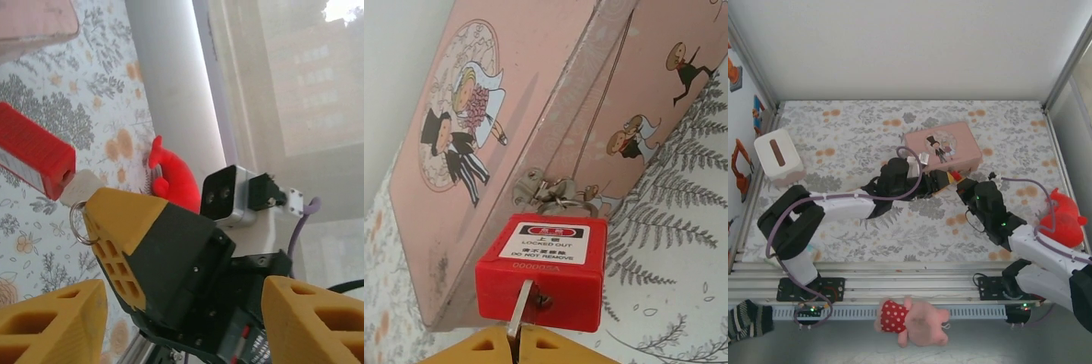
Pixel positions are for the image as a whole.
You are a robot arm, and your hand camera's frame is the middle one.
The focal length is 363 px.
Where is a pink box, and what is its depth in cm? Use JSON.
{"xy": [523, 116], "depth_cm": 17.6}
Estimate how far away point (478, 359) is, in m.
0.074
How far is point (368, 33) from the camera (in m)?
0.497
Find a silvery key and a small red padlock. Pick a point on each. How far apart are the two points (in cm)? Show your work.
Silvery key: pixel (519, 310), depth: about 9.3 cm
Small red padlock: pixel (541, 267), depth: about 10.4 cm
Offset in the image plane: about 1.2 cm
Depth offset = 10.4 - 9.3 = 1.1 cm
Total distance = sqrt(offset in the image plane^2 + depth offset^2) = sqrt(1.2^2 + 1.1^2) = 1.6 cm
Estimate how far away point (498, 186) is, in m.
0.185
